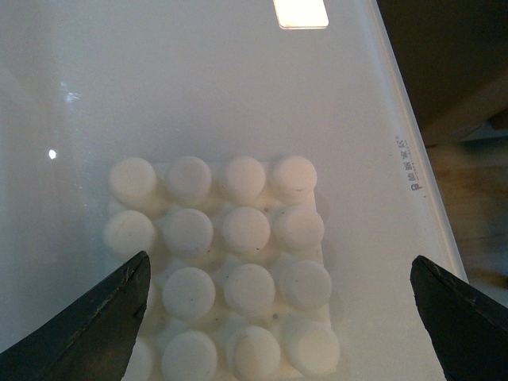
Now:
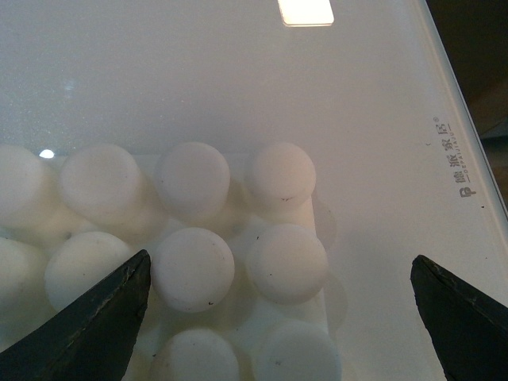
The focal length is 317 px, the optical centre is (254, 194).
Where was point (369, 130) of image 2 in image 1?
[351, 145]
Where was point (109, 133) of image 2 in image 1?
[179, 148]
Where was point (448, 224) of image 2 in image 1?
[403, 208]
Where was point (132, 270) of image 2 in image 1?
on the gripper
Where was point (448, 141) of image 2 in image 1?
[405, 152]
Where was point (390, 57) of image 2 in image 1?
[367, 93]
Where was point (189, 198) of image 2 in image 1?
[243, 189]
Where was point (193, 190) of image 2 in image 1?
[245, 184]
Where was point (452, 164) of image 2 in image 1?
[406, 168]
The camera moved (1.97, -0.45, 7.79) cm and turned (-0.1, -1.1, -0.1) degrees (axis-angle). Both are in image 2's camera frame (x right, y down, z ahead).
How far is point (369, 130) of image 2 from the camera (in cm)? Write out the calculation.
In image 1: (351, 145)
Lens distortion: small
Without the rotation = (351, 145) rotated by (0.1, 1.1, 0.1) degrees = (358, 144)
Parallax in y = 144 − 130 = 14 px
Pixels from centre = 144 − 194 = -50 px
Depth = (focal length × move down − pixels from centre × move ahead) / parallax = (317 × (-0.45) − (-50) × 7.79) / 14 = (-142.65 − (-389.5)) / 14 = 246.85 / 14 = 17.6 cm
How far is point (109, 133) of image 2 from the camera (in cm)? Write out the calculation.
In image 1: (179, 148)
Lens distortion: small
Without the rotation = (179, 148) rotated by (0.1, 1.1, 0.1) degrees = (185, 148)
Parallax in x = 185 − 109 = 76 px
Pixels from centre = 185 − 254 = -69 px
Depth = (focal length × move right − pixels from centre × move ahead) / parallax = (317 × 1.97 − (-69) × 7.79) / 76 = (624.49 − (-537.51)) / 76 = 1162 / 76 = 15.3 cm
